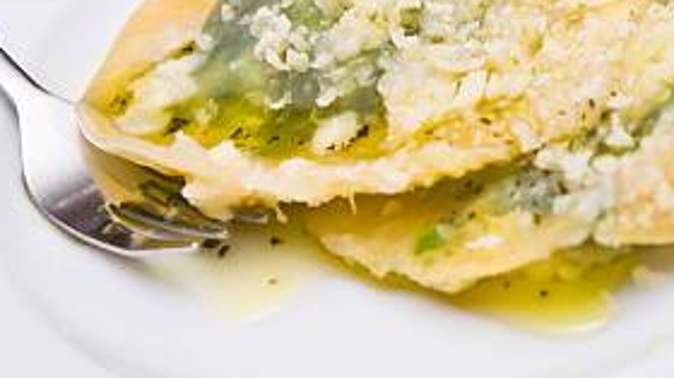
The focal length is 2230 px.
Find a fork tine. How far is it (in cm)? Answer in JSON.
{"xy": [167, 222], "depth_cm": 39.7}
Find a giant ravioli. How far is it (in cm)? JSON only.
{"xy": [535, 46], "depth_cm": 38.8}
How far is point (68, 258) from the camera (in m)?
0.40
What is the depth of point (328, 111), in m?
0.40
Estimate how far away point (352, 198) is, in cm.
38.2
